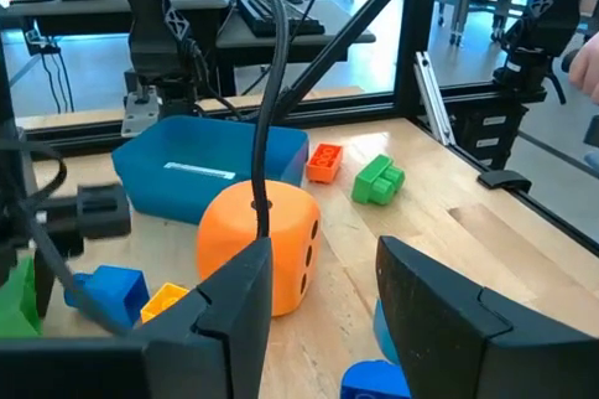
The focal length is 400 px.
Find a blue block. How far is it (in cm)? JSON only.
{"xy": [373, 381], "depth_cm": 23.1}
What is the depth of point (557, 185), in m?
2.040
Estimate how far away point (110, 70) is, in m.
3.381
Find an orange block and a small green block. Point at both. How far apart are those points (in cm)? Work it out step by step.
Orange block: pixel (323, 164), depth ≈ 48.2 cm
Small green block: pixel (381, 177), depth ≈ 44.6 cm
Offset across the image ≈ 6.3 cm
Depth offset = 48.2 - 44.6 = 3.6 cm
Total distance = √(offset across the image² + depth offset²) = √(6.3² + 3.6²) = 7.3 cm
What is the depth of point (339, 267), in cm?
36.0
